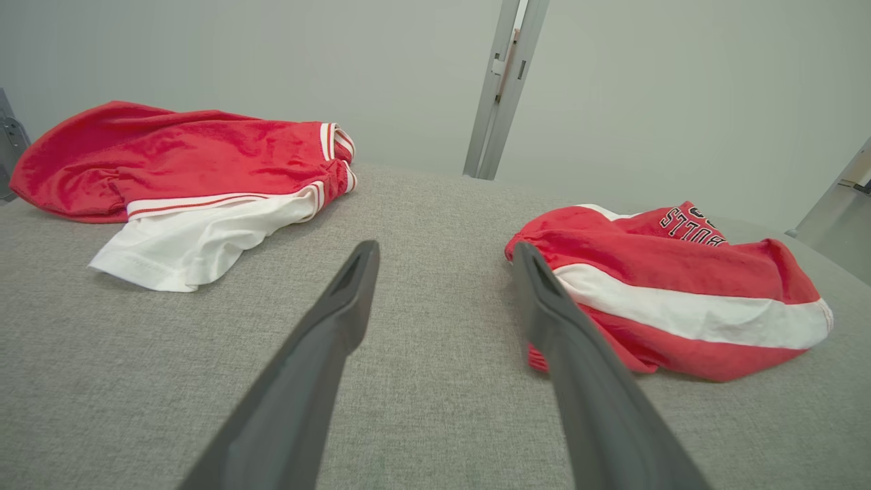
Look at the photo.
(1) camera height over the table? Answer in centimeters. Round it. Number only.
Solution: 19
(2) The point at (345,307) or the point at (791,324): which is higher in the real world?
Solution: point at (345,307)
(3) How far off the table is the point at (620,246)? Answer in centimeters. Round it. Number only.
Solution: 6
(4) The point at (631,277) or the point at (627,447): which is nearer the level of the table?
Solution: point at (631,277)
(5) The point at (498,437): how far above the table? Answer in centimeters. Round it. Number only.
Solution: 0
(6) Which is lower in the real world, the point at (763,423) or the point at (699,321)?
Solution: point at (763,423)
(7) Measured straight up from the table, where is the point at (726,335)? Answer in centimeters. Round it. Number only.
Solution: 3
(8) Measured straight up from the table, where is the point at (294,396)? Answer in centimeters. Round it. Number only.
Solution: 12
